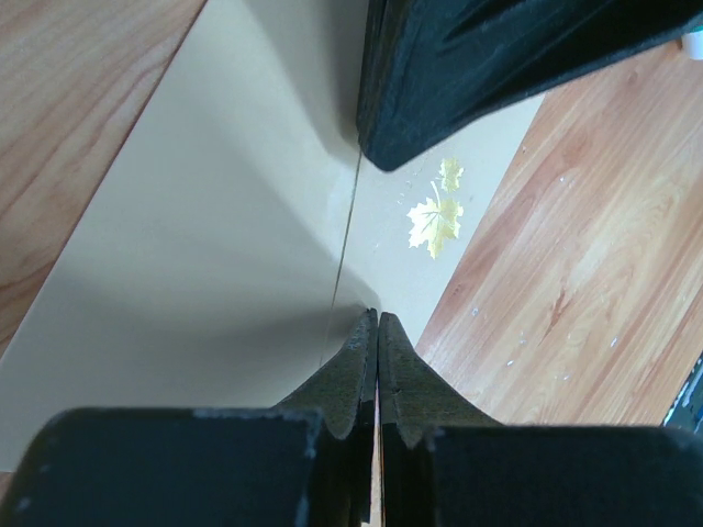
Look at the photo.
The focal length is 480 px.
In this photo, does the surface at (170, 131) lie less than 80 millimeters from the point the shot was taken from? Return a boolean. false
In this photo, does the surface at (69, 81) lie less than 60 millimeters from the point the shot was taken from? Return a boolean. false
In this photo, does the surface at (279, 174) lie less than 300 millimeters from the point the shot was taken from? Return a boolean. true
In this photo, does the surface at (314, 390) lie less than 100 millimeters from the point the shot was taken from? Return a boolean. true
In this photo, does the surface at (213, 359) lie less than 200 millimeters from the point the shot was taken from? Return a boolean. true
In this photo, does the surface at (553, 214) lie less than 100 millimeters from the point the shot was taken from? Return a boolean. false
